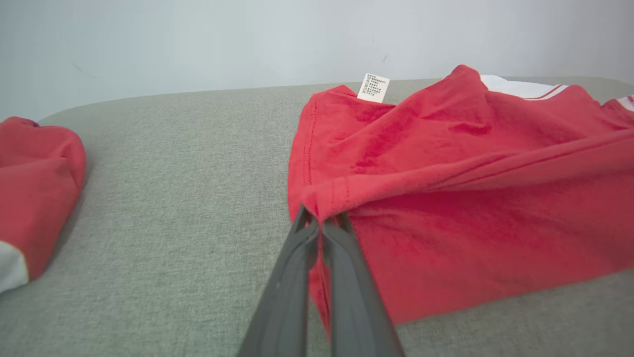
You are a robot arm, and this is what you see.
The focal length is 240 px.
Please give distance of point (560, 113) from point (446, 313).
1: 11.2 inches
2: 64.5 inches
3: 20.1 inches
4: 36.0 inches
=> 1
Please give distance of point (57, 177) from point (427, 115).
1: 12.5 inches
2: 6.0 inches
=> 1
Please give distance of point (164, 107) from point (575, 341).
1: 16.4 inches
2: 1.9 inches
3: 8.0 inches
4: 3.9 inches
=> 1
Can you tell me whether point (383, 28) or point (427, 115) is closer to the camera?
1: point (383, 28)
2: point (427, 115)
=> 2
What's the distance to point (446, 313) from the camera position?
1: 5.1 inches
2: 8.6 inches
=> 1
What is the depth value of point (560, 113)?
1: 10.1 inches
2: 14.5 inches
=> 1
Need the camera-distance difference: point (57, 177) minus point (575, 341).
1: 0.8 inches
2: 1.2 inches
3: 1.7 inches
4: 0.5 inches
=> 3
